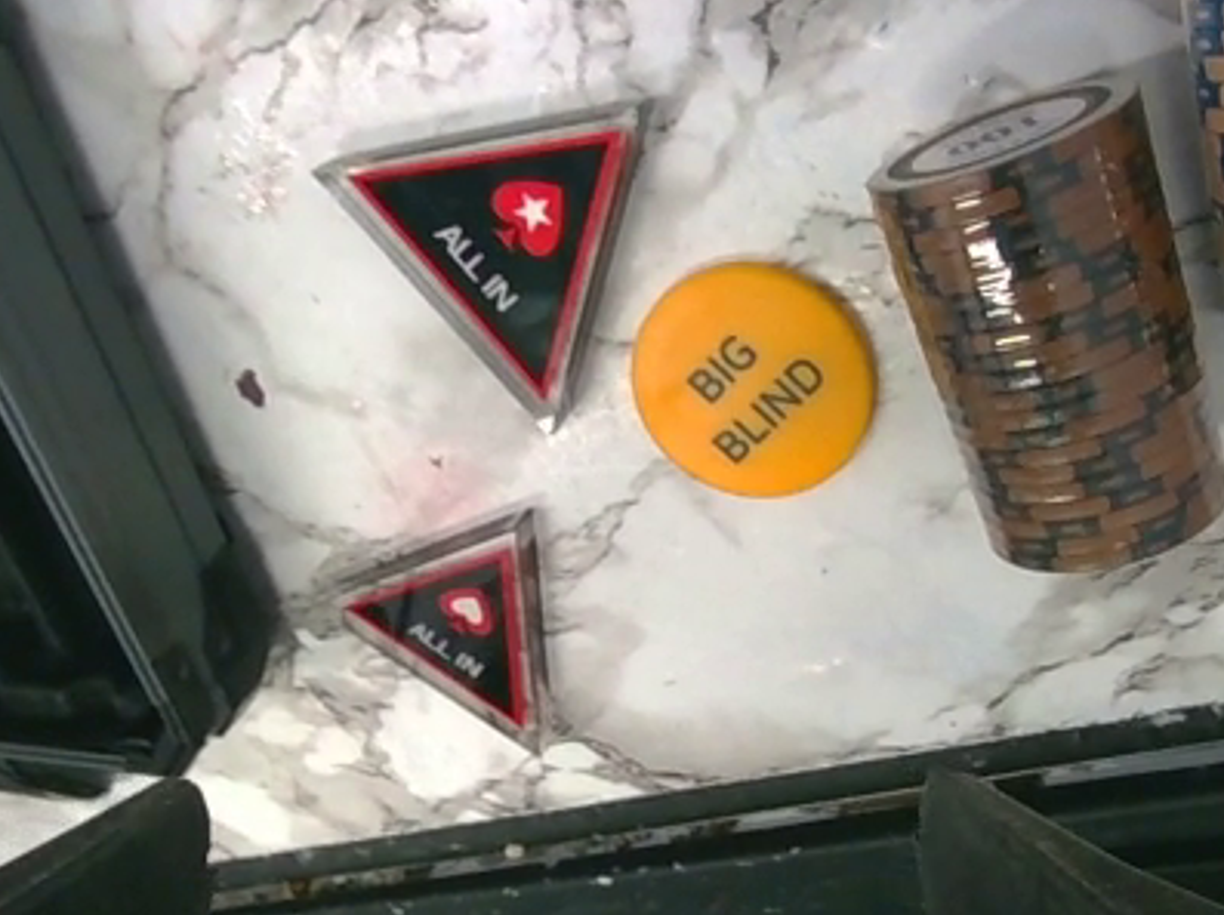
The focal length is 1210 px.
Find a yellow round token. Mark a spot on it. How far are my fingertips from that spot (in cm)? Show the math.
Where the fingertips would meet: pixel (563, 799), depth ≈ 14.9 cm
Yellow round token: pixel (756, 368), depth ≈ 23.5 cm
Forward = object depth - fingertip depth = 23.5 - 14.9 = 8.6 cm
Right of the fingertips ≈ 3.4 cm
Down from the fingertips ≈ -7.2 cm
Total distance = √(forward² + right² + down²) = √(8.6² + 3.4² + (-7.2)²) = 11.7 cm
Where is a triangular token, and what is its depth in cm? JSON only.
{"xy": [494, 217], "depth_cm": 23.1}
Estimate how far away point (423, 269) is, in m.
0.243
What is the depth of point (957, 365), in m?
0.186
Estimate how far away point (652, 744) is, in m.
0.313
